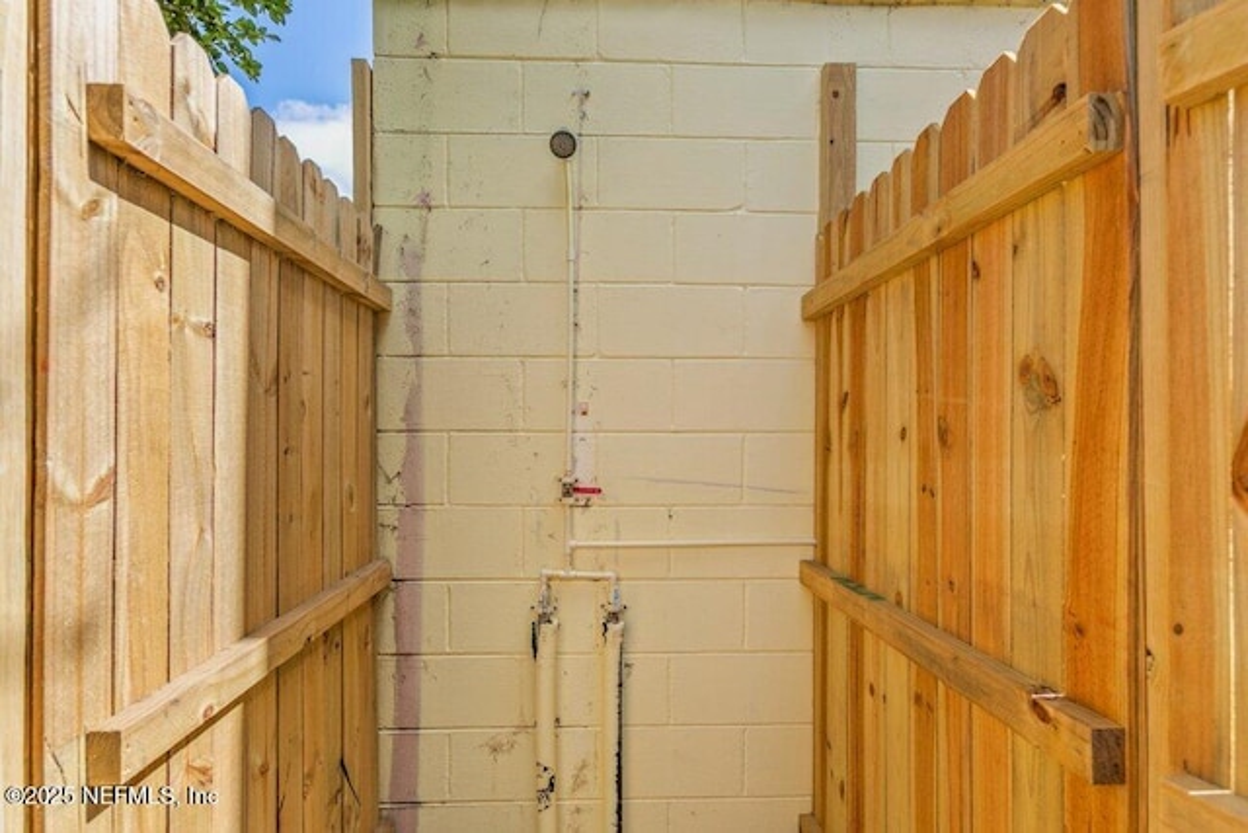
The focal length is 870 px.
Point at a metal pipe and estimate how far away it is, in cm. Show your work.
Location: (685, 543)
Endpoints: (566, 545), (814, 541)
Apparent size = sqrt((814 - 566)^2 + (545 - 541)^2) = 248 px
Physical size: about 68.2 cm
Distance from the camera = focal length * physical size / apparent size = 870 * 68.2 / 248 = 239.2 cm
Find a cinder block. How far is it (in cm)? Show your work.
Location: (453, 691)
Endpoints: (377, 693), (531, 691)
Apparent size = sqrt((531 - 377)^2 + (693 - 691)^2) = 154 px
Physical size: about 42.0 cm
Distance from the camera = focal length * physical size / apparent size = 870 * 42.0 / 154 = 237.3 cm
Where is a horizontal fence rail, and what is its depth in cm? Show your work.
Location: (985, 679)
Endpoints: (802, 566), (1126, 769)
Apparent size = sqrt((1126 - 802)^2 + (769 - 566)^2) = 382 px
Physical size: about 62.2 cm
Distance from the camera = focal length * physical size / apparent size = 870 * 62.2 / 382 = 141.7 cm
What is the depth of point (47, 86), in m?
1.176
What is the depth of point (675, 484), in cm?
240.6
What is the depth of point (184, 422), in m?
1.427
